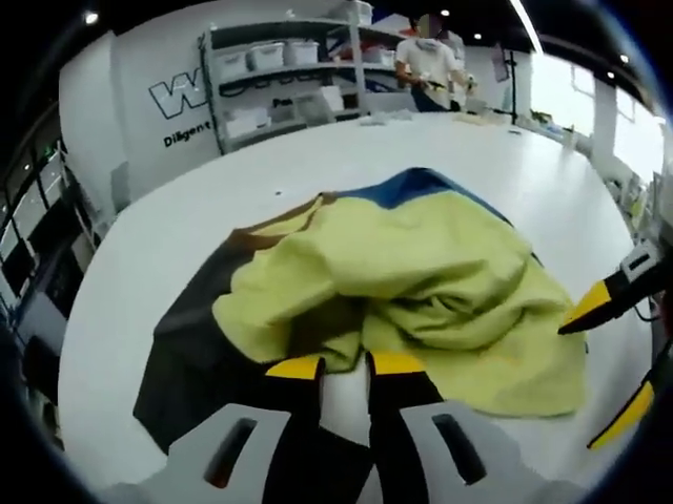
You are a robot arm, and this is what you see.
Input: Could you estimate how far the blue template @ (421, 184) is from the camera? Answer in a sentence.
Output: Looking through the camera, the blue template @ (421, 184) is about 0.245 m away.
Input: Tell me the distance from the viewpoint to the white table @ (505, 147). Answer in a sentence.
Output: The white table @ (505, 147) is at a depth of 0.518 m.
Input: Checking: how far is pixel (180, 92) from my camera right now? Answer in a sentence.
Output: Looking through the camera, pixel (180, 92) is about 1.365 m away.
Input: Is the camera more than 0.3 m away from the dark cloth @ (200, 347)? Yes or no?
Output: no
